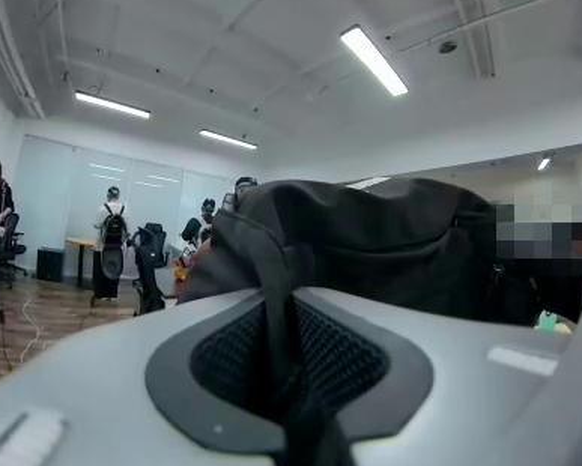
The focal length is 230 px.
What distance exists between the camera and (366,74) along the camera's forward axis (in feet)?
9.86

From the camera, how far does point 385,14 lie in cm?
177.6

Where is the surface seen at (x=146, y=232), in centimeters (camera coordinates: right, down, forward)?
(-106.2, 3.4, 152.3)

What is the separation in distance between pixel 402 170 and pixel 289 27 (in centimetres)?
281.7

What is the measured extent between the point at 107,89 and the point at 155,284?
416.4 cm

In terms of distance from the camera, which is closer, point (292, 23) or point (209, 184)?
point (292, 23)

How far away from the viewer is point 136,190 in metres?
3.97

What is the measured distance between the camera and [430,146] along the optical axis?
308.0cm

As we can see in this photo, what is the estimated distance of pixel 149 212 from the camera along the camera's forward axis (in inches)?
166.40

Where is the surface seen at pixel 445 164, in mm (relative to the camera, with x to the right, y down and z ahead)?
(2368, -930, 2955)

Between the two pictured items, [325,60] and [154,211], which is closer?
[325,60]

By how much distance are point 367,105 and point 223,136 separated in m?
2.85

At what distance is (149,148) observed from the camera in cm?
402.2

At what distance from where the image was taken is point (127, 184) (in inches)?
150.40

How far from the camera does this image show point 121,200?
12.409 feet

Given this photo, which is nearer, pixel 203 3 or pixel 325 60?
pixel 203 3

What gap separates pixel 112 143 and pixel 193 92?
194.9cm
